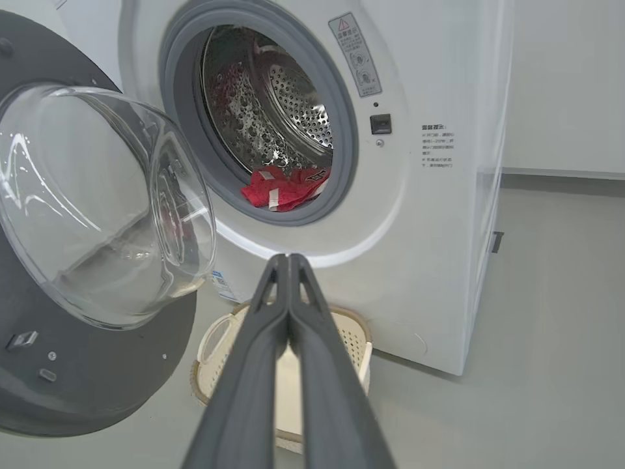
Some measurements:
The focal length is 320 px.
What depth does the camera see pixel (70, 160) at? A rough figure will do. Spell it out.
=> Two hundred sixty-two millimetres.
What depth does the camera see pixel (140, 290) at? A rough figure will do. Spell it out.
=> Three hundred sixteen millimetres.
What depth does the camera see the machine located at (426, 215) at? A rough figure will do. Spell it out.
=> Three hundred eighty-six millimetres.
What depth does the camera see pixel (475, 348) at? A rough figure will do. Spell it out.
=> Five hundred ninety-four millimetres.
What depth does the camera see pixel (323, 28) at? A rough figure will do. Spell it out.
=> Three hundred twenty-eight millimetres.
